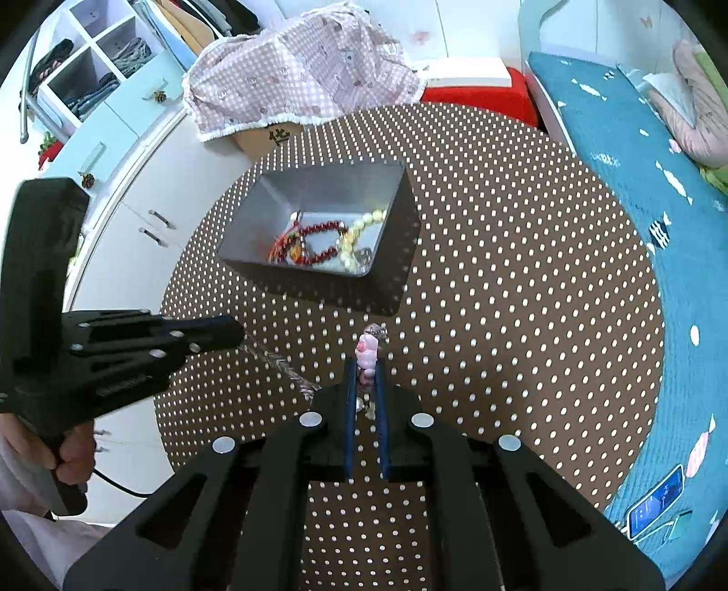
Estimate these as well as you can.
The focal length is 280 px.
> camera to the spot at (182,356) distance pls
~4.9 inches
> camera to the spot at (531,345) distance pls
~6.6 inches
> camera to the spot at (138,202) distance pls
~25.6 inches
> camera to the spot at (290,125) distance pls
~33.4 inches
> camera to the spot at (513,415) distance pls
~6.1 inches
